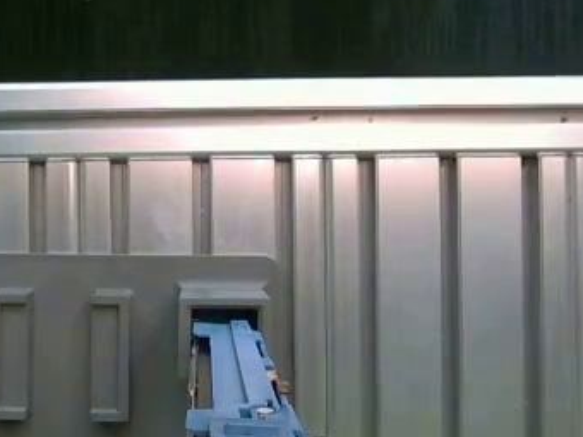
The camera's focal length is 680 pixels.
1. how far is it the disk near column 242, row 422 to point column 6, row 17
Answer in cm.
112.2 cm
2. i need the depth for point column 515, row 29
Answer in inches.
47.5 in
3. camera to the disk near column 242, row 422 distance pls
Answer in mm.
142 mm
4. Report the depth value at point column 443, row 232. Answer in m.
0.342 m
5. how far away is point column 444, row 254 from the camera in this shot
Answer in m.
0.342 m
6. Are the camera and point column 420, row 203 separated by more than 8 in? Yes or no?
Yes
